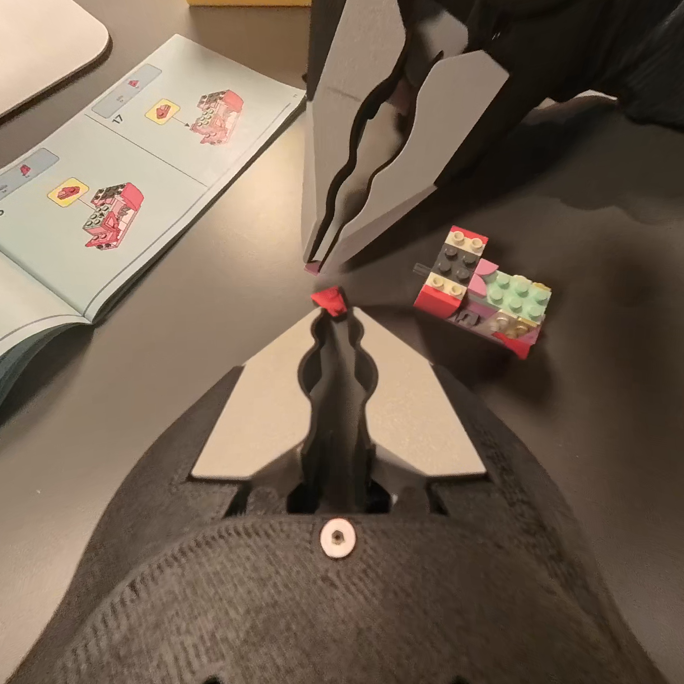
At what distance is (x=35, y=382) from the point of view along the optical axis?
0.484ft

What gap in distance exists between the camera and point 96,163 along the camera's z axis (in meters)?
0.18

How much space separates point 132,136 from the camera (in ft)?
0.63

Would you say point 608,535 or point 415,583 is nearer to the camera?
point 415,583

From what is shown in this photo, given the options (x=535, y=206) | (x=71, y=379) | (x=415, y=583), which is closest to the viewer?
(x=415, y=583)

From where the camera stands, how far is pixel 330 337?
151 millimetres

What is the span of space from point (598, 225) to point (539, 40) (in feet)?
0.36

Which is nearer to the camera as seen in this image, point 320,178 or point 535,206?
point 320,178

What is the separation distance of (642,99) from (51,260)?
34.7 centimetres

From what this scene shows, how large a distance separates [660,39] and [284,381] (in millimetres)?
235

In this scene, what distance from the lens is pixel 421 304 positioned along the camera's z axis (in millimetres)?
134

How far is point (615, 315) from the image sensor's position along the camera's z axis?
5.97 inches

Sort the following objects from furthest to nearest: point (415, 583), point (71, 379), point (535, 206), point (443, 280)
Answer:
1. point (535, 206)
2. point (71, 379)
3. point (443, 280)
4. point (415, 583)

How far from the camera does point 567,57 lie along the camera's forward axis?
0.327 ft

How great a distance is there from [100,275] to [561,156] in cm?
28.2

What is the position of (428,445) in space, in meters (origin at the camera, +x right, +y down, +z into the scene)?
(0.021, 0.025, 0.071)

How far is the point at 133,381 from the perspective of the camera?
0.482 ft

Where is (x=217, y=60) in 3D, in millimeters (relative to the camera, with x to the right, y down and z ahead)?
(-91, -206, 210)

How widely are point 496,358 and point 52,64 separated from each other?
1.181ft

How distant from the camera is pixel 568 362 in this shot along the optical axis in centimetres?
14.5

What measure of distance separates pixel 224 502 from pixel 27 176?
0.834ft

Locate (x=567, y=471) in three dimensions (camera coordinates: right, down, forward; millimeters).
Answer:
(102, 58, 132)

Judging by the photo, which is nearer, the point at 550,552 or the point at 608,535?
the point at 550,552
